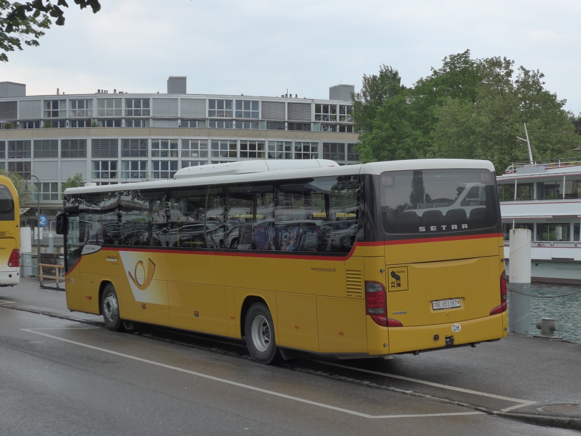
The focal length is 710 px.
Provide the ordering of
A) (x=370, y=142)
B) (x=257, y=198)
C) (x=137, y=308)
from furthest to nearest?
(x=370, y=142) → (x=137, y=308) → (x=257, y=198)

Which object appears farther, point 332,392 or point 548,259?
point 548,259

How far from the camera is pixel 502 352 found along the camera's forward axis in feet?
37.7

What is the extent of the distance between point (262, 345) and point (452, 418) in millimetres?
4156

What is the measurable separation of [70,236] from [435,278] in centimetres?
1006

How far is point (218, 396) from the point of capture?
344 inches

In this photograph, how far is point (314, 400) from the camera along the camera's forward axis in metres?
8.55

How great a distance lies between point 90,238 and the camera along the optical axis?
620 inches

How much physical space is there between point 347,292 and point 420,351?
1210 mm

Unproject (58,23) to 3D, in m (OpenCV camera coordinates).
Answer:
(-2.42, -2.03, 7.36)

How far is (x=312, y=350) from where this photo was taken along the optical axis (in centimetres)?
1002

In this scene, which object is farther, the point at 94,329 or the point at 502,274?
the point at 94,329

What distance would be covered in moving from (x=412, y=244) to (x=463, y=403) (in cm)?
206

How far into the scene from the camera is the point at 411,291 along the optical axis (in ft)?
29.8

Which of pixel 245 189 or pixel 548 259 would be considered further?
pixel 548 259

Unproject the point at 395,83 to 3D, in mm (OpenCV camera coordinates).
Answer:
(10082, -12969, 67812)

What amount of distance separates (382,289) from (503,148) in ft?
148

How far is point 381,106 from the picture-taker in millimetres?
62438

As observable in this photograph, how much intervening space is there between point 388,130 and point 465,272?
166 ft

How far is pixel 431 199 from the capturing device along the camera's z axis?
30.7 feet

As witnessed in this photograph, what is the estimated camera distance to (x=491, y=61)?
2147 inches

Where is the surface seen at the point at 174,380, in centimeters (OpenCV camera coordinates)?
(-161, 225, 981)

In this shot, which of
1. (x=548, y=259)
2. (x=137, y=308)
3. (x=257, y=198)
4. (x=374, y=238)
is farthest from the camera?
(x=548, y=259)
